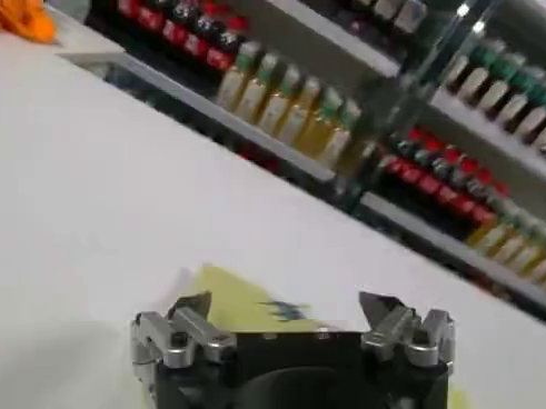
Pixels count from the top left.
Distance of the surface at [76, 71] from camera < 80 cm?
yes

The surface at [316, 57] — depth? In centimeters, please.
about 127.7 cm

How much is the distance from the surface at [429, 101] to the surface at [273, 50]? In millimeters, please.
about 570 mm

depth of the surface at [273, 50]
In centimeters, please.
about 127.6 cm

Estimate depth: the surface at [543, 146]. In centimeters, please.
about 115.0 cm

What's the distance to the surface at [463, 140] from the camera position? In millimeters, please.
about 1400 mm

